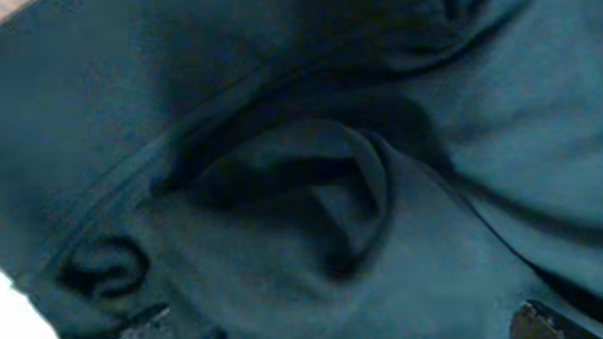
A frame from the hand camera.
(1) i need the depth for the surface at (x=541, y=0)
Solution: about 8.5 in
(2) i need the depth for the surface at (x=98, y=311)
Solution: about 7.0 in
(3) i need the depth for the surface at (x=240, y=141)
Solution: about 7.3 in
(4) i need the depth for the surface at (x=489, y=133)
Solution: about 8.5 in
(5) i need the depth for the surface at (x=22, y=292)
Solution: about 6.9 in
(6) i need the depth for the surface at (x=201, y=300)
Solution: about 7.0 in
